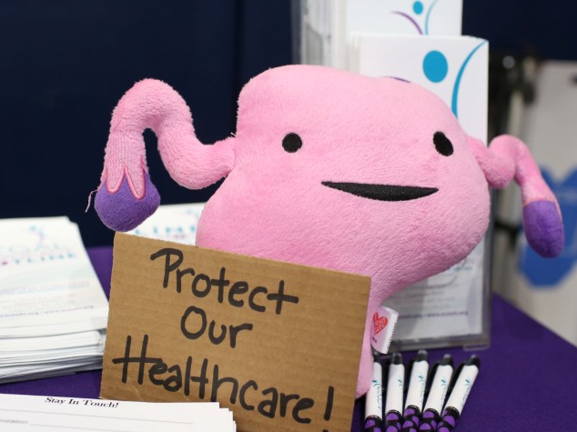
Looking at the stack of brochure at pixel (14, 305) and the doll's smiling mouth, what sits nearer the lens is the doll's smiling mouth.
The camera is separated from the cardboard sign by 535 millimetres.
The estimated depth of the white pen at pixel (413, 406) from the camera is 561 millimetres.
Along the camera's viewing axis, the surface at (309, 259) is 538 millimetres out.
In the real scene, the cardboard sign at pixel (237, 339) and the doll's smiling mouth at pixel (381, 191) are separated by 123 millimetres, point to point.
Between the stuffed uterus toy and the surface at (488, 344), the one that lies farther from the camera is the surface at (488, 344).
